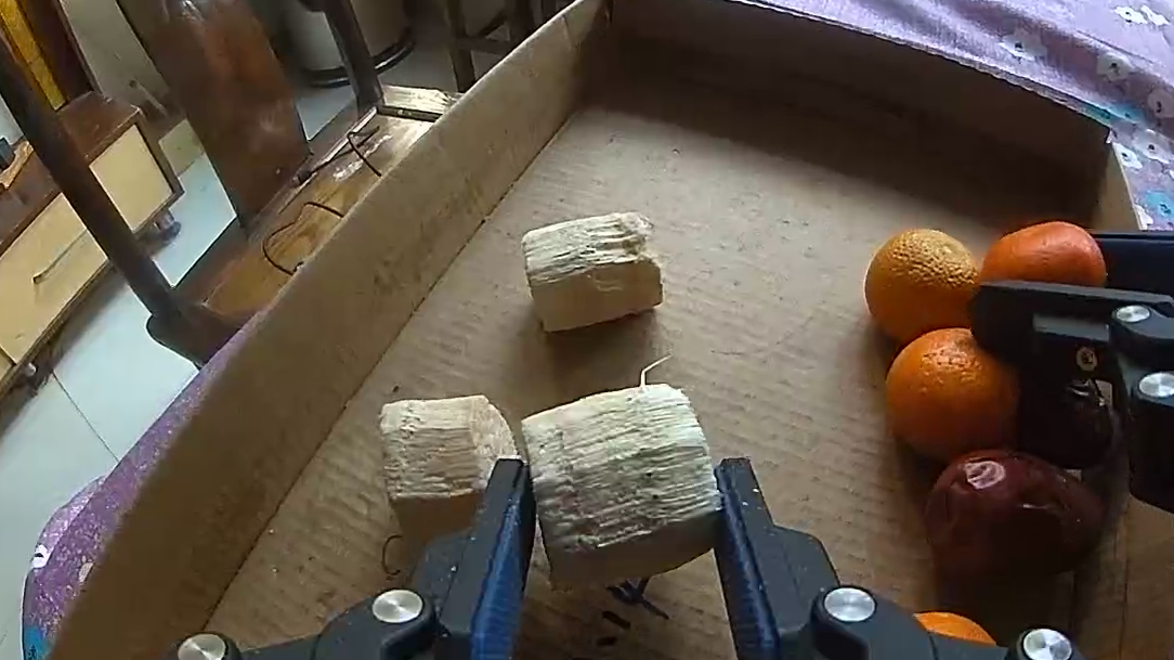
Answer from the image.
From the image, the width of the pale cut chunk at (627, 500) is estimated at 3.0 centimeters.
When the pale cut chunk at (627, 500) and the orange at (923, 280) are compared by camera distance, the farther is the orange.
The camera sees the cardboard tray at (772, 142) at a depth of 22.9 centimeters.
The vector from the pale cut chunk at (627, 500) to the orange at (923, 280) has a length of 9.8 centimeters.
